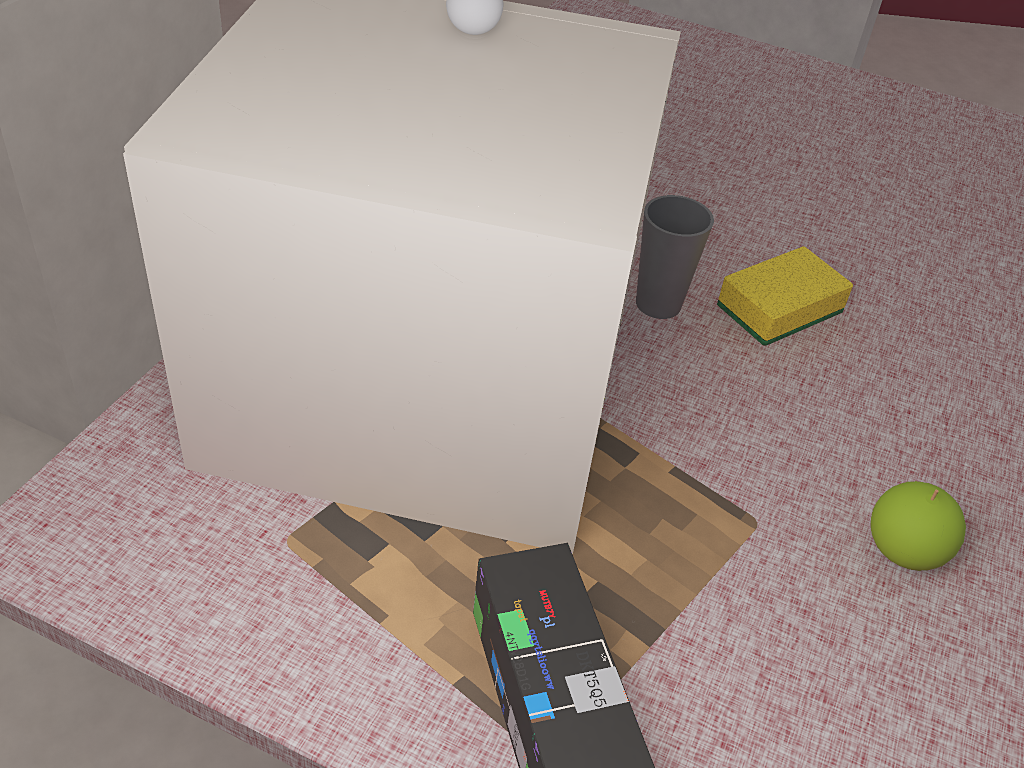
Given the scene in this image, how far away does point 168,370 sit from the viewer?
2.593ft

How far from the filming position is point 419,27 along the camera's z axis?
81.5 centimetres

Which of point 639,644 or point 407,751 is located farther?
point 639,644

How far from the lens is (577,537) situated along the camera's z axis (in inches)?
33.50

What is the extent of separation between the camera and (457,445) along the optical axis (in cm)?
78.0

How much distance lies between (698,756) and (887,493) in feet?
0.873

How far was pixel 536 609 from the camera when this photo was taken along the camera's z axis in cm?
71.8

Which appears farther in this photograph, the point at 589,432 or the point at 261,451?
the point at 261,451

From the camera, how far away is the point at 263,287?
0.714 meters

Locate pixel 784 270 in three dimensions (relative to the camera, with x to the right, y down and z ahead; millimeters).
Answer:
(271, -113, 1065)

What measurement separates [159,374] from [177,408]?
0.455 feet

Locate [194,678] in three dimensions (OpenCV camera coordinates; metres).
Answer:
(-0.218, 0.202, 0.737)

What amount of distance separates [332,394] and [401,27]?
0.932 ft

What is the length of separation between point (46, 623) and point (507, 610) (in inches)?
13.05

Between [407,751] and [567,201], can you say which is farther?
[407,751]

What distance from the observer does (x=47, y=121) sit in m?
1.621

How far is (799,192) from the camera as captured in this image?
4.056 ft
